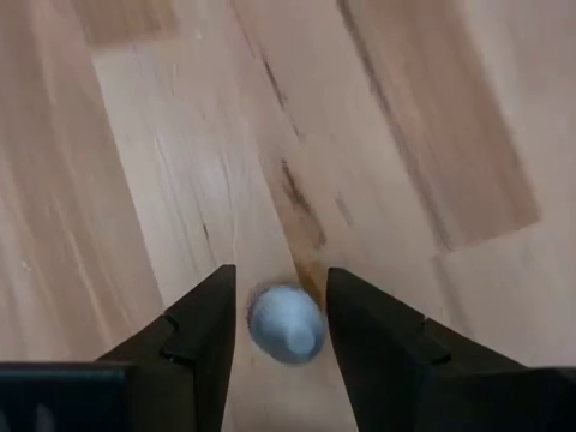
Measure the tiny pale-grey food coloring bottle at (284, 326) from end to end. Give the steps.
True size ≈ 1.7 cm
Endpoints: (262, 349), (312, 299)
Size in the image = √((312 − 262)² + (349 − 299)²) = 71 px
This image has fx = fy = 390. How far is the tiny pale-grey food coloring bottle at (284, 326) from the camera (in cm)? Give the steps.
Distance from the camera = focal length × true size / size in the image = 390 × 1.7 / 71 = 9.3 cm
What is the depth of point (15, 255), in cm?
12.3
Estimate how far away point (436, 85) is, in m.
0.137
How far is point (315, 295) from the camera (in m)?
0.127
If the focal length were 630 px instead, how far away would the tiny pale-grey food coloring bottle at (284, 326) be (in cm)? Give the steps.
Distance from the camera = focal length × true size / size in the image = 630 × 1.7 / 71 = 15.1 cm
